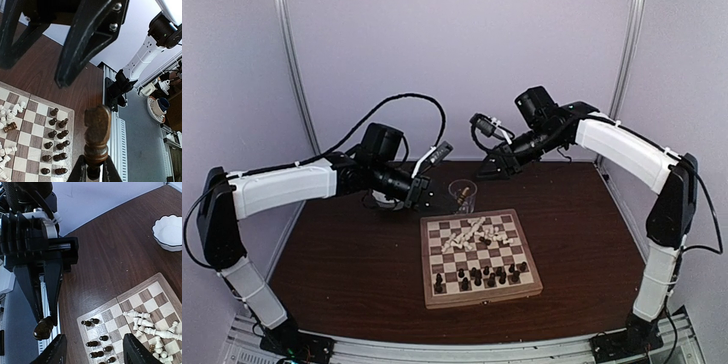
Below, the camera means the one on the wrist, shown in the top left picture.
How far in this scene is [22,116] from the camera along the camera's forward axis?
28.0 cm

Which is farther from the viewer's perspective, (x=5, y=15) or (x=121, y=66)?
(x=121, y=66)

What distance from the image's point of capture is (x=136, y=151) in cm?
48.1

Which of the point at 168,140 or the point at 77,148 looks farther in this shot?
the point at 168,140

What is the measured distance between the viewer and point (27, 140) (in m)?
0.255

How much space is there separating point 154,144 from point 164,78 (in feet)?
3.081

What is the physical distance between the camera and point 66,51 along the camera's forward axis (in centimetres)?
6.5

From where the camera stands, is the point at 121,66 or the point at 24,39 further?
the point at 121,66

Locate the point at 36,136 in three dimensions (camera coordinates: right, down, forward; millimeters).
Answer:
(-132, 107, 275)

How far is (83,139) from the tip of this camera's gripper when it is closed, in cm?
30.5

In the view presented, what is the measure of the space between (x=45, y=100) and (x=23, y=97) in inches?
2.52

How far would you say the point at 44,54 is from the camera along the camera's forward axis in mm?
494

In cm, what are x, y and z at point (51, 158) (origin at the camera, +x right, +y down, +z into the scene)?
(-9.5, 16.0, 26.4)

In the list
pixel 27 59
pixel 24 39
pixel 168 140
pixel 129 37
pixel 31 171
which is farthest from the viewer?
pixel 168 140

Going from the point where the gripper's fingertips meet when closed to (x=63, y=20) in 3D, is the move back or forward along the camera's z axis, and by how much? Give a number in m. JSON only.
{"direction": "forward", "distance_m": 0.026}

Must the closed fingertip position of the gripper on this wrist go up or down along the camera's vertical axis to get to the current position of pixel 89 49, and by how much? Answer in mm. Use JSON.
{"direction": "up", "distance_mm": 86}

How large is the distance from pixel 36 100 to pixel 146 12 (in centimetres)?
62.4

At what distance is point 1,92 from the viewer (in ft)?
0.906

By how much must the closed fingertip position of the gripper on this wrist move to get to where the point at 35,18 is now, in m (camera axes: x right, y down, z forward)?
(-0.056, -0.126, 0.012)

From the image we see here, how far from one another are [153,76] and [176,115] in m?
2.176

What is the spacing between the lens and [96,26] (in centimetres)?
6.7

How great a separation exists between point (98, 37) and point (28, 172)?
283mm

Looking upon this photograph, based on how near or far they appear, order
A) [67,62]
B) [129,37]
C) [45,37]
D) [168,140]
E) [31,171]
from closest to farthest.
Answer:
1. [67,62]
2. [31,171]
3. [45,37]
4. [129,37]
5. [168,140]

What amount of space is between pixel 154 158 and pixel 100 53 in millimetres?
638

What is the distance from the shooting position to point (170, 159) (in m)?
0.623

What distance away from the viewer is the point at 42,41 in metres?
0.535

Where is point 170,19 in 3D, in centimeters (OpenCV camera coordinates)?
(20.0, -18.4, 24.6)
